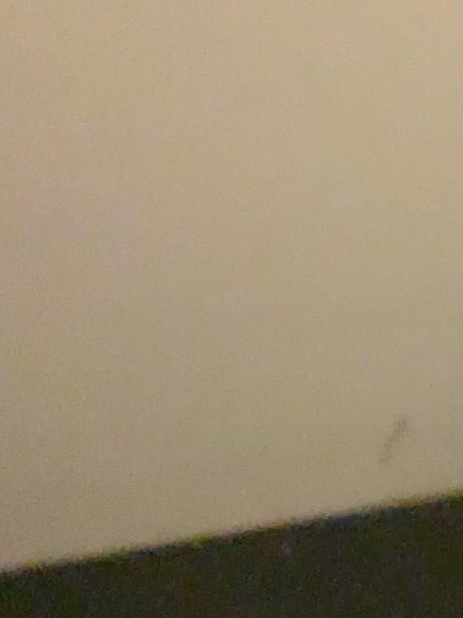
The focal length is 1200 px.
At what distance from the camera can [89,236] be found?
3.05ft

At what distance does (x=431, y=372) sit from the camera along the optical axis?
1.18 m

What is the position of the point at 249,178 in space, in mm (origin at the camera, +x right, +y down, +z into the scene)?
(14, -98, 917)

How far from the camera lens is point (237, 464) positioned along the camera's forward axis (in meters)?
1.23

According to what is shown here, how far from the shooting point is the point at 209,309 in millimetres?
1029

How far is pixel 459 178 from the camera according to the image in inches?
38.2

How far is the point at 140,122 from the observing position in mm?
853

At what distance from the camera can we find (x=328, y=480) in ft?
4.26

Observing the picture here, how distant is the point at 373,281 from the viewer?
1048 mm

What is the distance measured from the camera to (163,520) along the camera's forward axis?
129 cm
